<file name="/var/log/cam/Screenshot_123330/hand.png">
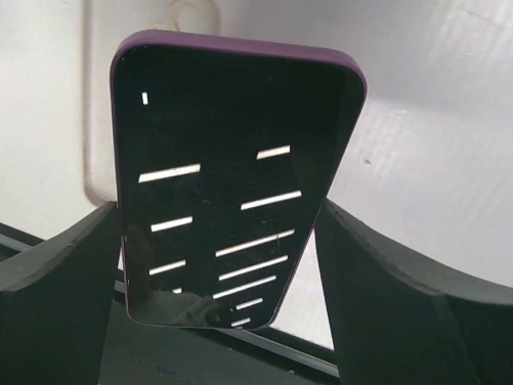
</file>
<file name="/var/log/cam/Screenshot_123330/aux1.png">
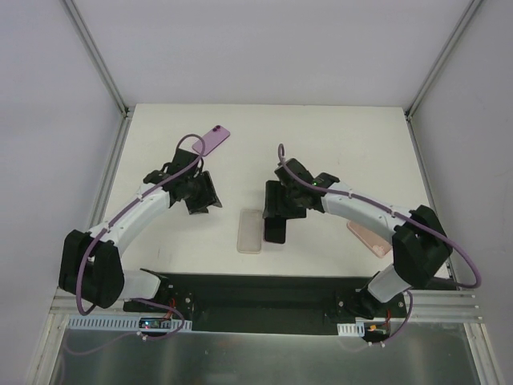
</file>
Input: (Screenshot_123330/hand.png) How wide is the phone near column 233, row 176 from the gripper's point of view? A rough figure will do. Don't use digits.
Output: seven centimetres
